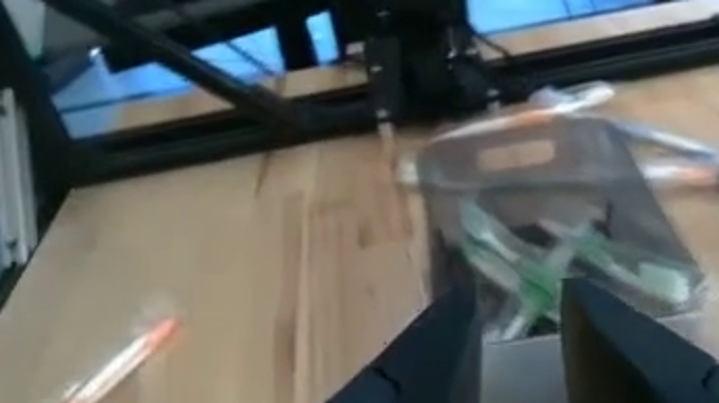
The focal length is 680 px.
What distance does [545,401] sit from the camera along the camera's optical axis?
30.7 centimetres

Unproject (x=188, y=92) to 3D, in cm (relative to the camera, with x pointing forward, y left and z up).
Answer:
(80.1, 19.1, 12.5)

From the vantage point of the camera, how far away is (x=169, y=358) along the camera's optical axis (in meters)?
0.463

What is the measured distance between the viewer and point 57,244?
1.997 feet

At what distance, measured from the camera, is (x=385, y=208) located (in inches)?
21.71

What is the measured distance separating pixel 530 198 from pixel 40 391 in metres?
0.348

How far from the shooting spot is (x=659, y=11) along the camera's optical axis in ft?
2.483

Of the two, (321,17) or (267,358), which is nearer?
(267,358)

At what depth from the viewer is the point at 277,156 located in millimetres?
660

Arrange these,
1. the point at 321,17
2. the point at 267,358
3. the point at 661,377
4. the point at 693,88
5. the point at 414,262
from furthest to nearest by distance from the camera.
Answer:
the point at 321,17, the point at 693,88, the point at 414,262, the point at 267,358, the point at 661,377

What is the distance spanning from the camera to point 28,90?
0.626 m

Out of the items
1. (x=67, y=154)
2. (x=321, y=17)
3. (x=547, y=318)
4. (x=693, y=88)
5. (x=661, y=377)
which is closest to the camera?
(x=661, y=377)

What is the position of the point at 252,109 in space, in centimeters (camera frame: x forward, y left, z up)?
(65.4, 9.7, 8.7)

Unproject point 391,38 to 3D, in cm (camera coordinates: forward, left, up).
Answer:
(66.7, -3.4, 16.2)

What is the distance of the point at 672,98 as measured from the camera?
0.598 metres

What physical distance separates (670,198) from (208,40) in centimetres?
62.1

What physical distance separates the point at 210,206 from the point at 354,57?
0.282 meters

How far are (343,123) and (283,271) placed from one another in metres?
0.199

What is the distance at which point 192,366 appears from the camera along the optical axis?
451 millimetres

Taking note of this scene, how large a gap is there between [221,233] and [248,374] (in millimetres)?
164

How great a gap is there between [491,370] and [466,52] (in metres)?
0.439

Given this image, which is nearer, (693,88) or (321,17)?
(693,88)

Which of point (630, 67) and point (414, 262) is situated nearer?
point (414, 262)
